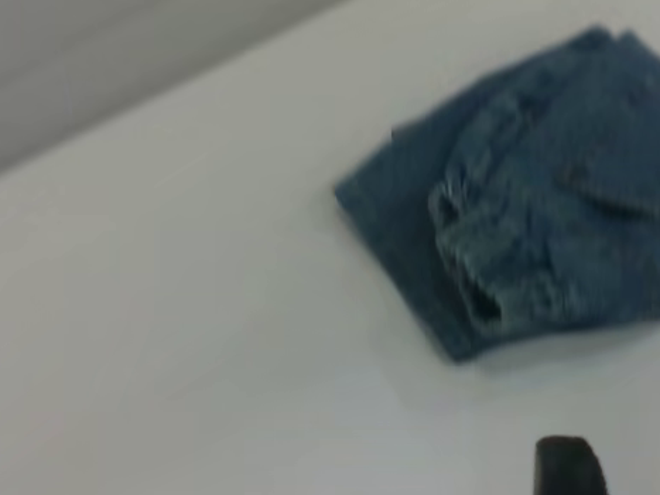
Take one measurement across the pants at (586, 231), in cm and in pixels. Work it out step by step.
Real size ≈ 21.9 cm
Endpoints: (481, 82), (649, 320)
Size in pixels = sqrt((649 - 481)^2 + (320 - 82)^2) = 291 px
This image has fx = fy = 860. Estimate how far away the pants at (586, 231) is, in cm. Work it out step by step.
Distance = focal length * real size / size in pixels = 860 * 21.9 / 291 = 64.7 cm
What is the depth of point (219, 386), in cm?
59.2
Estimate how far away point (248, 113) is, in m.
0.695
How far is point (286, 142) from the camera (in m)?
0.683
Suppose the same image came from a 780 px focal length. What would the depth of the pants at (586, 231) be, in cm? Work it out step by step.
Distance = focal length * real size / size in pixels = 780 * 21.9 / 291 = 58.7 cm
